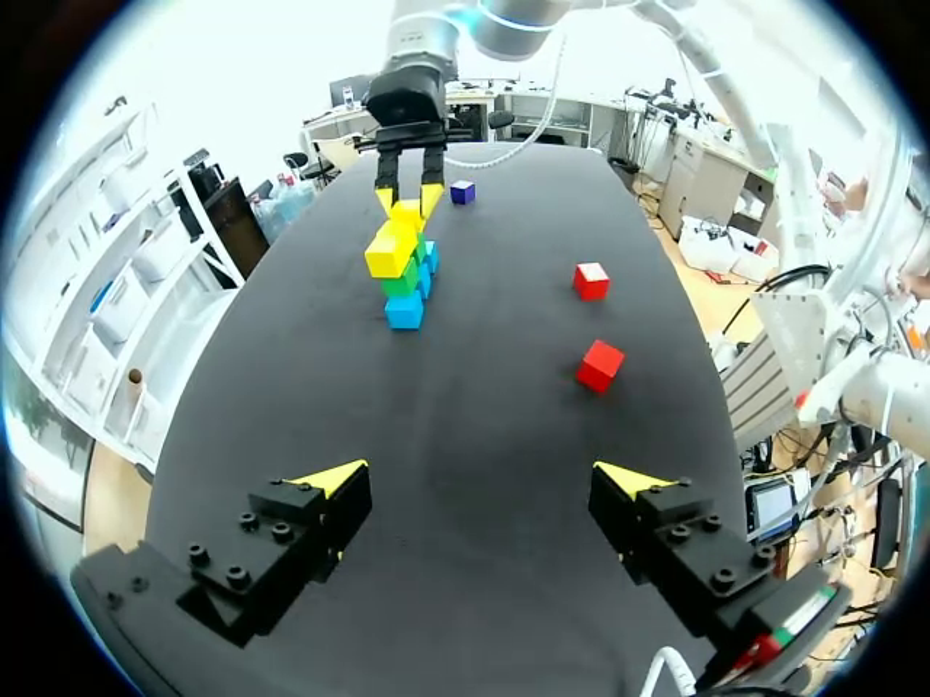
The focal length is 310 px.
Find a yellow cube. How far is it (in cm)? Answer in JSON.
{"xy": [388, 253], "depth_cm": 25.6}
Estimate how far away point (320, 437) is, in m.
0.25
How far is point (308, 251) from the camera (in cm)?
42.9
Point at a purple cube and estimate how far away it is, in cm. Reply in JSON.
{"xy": [462, 189], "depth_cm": 45.1}
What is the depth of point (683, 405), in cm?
25.1
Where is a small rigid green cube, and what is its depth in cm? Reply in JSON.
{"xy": [401, 286], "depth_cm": 29.0}
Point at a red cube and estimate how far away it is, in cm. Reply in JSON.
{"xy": [602, 362], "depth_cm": 25.1}
